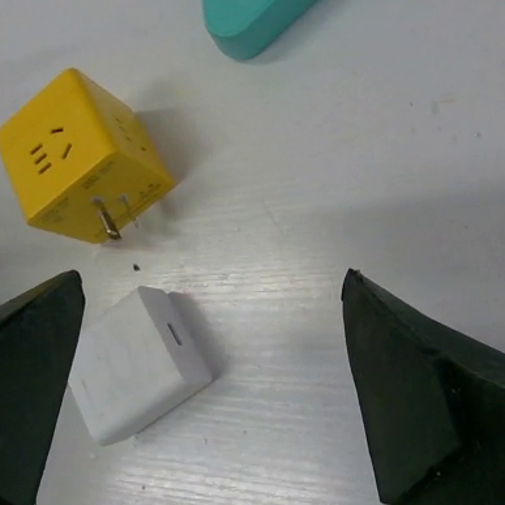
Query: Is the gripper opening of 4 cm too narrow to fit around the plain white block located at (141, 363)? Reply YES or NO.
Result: YES
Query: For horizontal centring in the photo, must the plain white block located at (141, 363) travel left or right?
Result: right
